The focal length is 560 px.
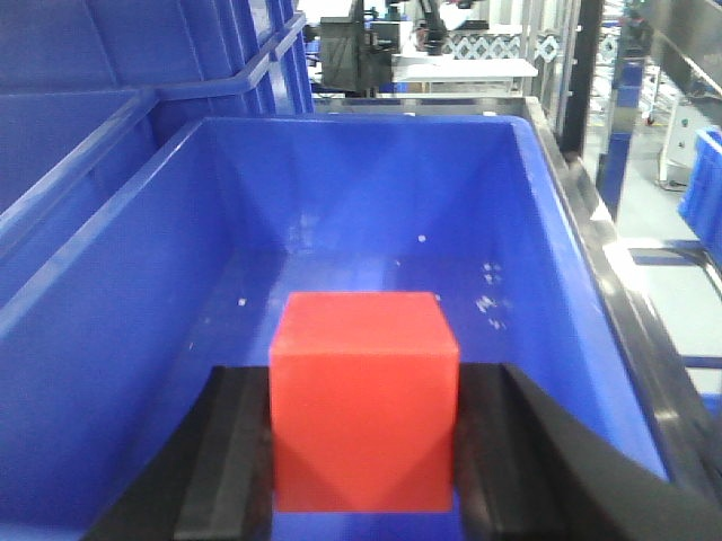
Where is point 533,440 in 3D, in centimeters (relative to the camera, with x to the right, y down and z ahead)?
(2.7, 2.9, 8.8)

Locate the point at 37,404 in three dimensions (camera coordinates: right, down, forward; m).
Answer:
(-0.197, 0.092, 0.345)

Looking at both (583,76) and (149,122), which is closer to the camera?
(149,122)

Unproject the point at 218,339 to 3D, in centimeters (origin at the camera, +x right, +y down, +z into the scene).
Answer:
(-13.9, 8.4, 54.7)

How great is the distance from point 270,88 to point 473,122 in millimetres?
265

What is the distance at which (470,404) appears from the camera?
10.2 cm

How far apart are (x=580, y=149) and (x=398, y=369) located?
3.019ft

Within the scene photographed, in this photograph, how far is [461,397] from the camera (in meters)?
0.104

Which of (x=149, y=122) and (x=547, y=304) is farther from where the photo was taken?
(x=149, y=122)

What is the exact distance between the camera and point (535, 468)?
0.276 feet

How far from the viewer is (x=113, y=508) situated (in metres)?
0.074

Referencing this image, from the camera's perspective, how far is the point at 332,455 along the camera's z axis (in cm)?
10.6

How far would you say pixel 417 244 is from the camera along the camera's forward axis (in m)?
0.646

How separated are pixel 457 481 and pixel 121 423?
0.399 metres

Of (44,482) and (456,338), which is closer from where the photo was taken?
(44,482)

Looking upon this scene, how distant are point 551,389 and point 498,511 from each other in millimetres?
310

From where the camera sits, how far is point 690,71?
67.4 cm

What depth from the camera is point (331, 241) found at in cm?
65.7

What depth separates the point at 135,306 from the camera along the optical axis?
0.456 m

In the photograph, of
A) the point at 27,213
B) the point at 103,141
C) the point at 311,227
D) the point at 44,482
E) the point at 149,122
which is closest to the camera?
the point at 44,482

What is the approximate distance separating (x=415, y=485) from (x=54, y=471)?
13.31 inches

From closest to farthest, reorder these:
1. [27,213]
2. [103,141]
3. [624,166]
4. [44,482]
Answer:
[44,482], [27,213], [103,141], [624,166]
